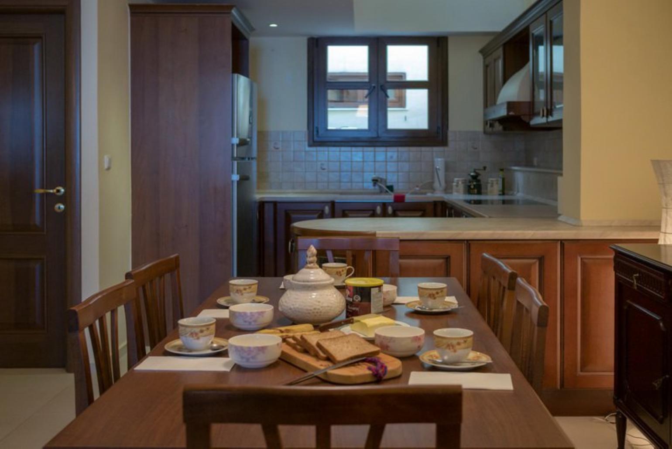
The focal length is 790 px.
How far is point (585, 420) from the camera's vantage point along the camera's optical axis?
355 centimetres

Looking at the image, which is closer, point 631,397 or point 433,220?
point 631,397

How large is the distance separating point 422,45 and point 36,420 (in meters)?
4.81

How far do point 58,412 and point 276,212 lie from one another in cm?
311

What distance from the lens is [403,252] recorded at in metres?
3.72

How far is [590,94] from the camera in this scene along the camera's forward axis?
3.79 meters

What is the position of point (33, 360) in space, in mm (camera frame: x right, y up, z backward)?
(-1732, -781, -4504)

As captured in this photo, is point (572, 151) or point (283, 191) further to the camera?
point (283, 191)

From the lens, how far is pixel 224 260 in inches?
207

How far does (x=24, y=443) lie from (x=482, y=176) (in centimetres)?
490

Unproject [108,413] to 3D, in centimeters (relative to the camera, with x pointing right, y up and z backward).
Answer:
(-41, -34, -140)

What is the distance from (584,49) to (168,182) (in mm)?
2769

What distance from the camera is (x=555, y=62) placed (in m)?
4.57

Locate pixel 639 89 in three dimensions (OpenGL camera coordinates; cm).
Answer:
(146, 65, -378)

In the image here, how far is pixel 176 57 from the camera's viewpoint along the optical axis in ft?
17.0

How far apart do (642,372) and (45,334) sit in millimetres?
3234

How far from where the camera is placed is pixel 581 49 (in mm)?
3795

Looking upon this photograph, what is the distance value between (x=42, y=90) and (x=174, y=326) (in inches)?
105

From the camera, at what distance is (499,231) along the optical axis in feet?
12.0

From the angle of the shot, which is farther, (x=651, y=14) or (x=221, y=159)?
(x=221, y=159)

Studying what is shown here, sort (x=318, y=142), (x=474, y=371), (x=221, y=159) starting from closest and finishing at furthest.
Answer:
(x=474, y=371), (x=221, y=159), (x=318, y=142)

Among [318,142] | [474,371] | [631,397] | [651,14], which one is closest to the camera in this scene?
[474,371]

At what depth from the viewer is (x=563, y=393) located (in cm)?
362
